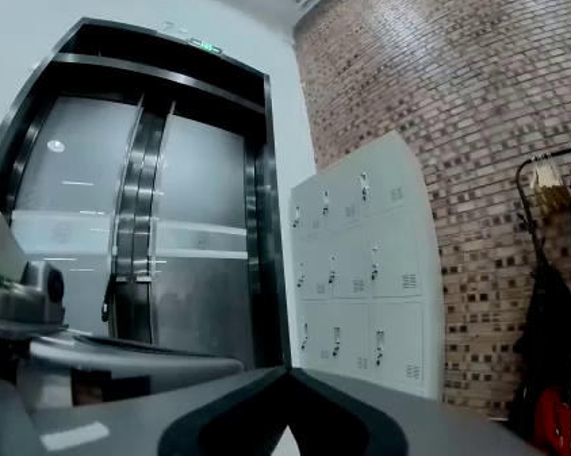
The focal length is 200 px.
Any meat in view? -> no
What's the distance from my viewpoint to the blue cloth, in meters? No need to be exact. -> I'd need a view that shows the blue cloth, and this one doesn't.
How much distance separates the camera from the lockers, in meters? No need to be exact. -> approximately 1.0 m
